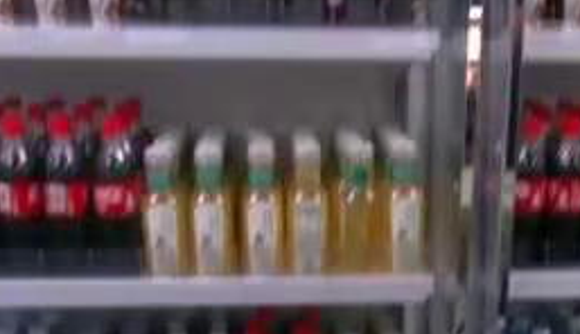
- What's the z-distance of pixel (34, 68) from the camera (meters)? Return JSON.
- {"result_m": 1.077}
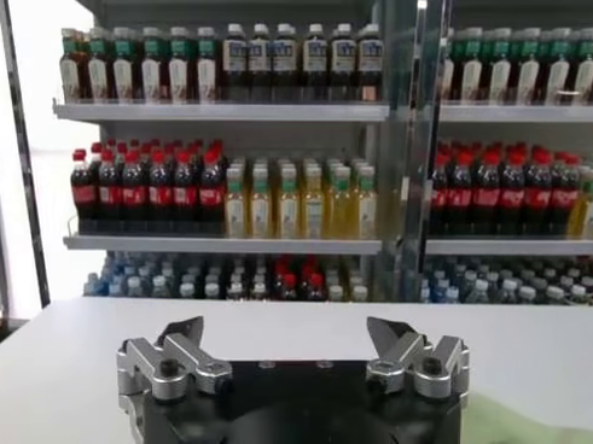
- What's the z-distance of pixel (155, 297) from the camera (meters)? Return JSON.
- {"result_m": 1.129}
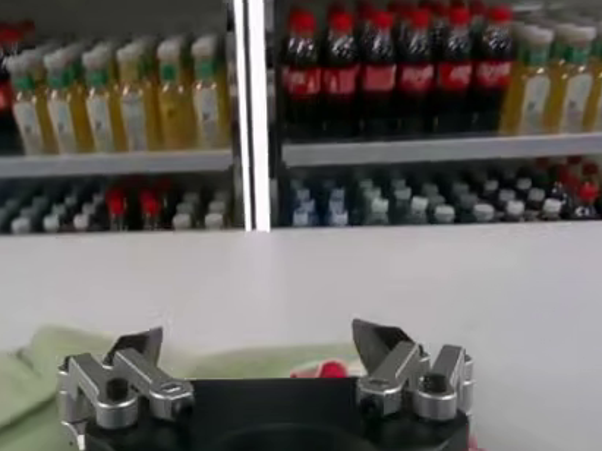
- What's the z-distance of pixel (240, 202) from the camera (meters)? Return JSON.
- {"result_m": 0.910}
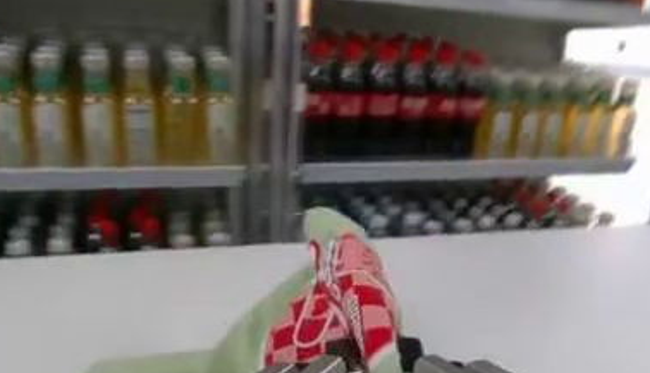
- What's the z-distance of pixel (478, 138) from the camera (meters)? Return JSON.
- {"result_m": 1.289}
